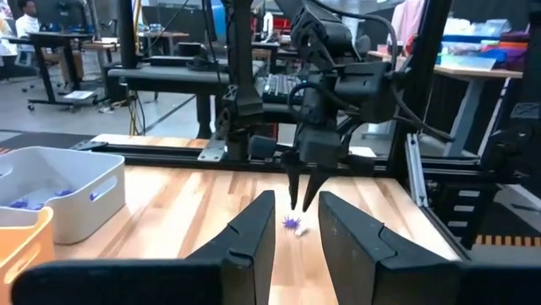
Input: What is the orange bin at 27,246's position relative to the fingertips, in the tool frame? (Unit: cm) A rough figure will do.
Output: left by 26 centimeters, down by 12 centimeters, forward by 13 centimeters
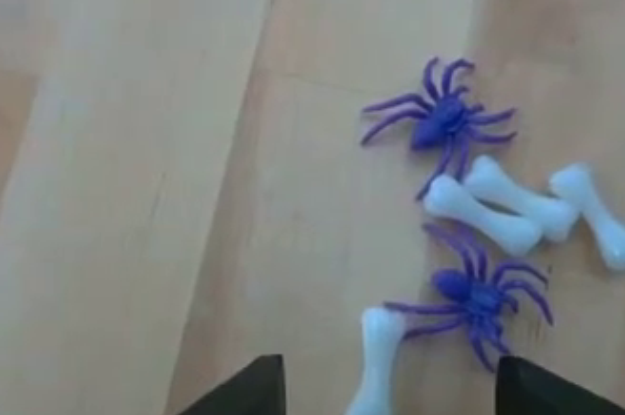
Input: What is the spider at 477,292's position relative to the fingertips, in the tool frame? (Unit: cm) A rough figure will do.
Output: right by 2 centimeters, up by 1 centimeter, forward by 2 centimeters
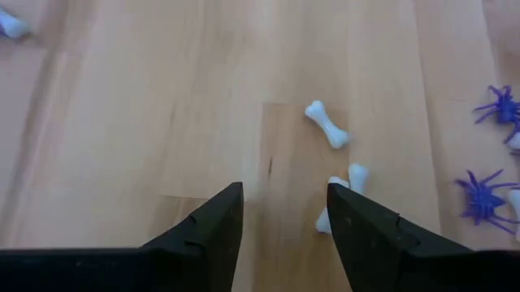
Input: What is the purple spider at 483,201's position relative to the fingertips, in the tool frame? (Unit: cm) A rough figure will do.
Output: right by 10 centimeters, down by 1 centimeter, forward by 1 centimeter
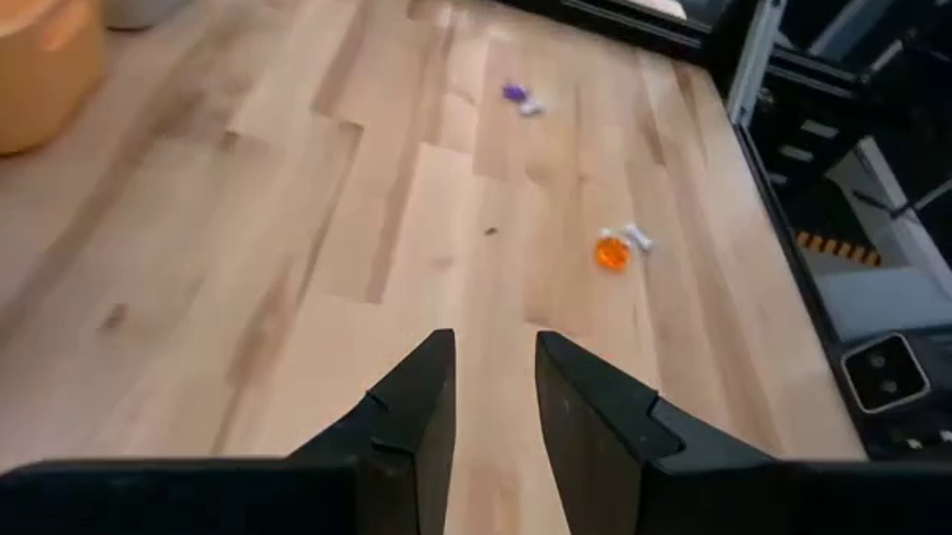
Input: What is the orange bin at 52,68's position relative to the fingertips, in the tool frame? (Unit: cm) A rough figure will do.
Output: left by 23 centimeters, up by 6 centimeters, forward by 20 centimeters
